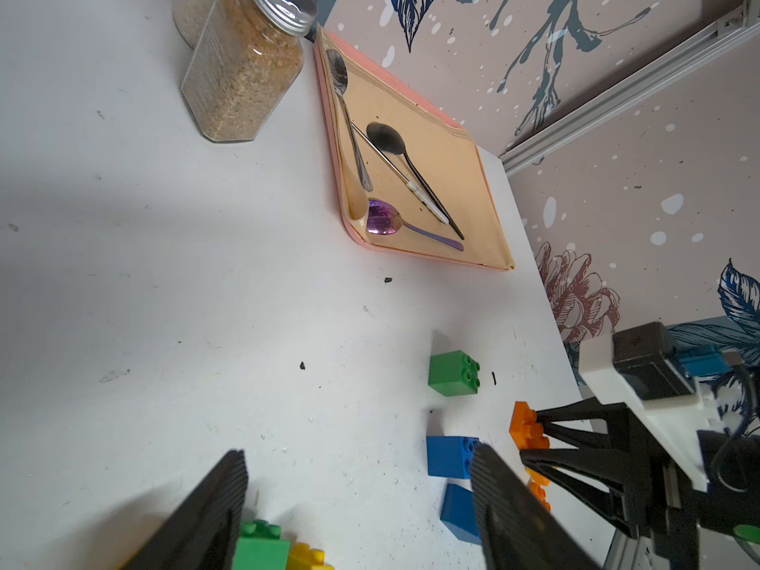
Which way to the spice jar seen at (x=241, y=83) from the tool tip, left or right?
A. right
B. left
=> B.
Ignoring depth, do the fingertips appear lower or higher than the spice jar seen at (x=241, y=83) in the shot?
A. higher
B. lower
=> B.
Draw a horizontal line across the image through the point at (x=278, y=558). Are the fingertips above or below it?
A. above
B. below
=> A.
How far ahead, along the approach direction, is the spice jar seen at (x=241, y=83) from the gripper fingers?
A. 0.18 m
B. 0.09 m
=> A.
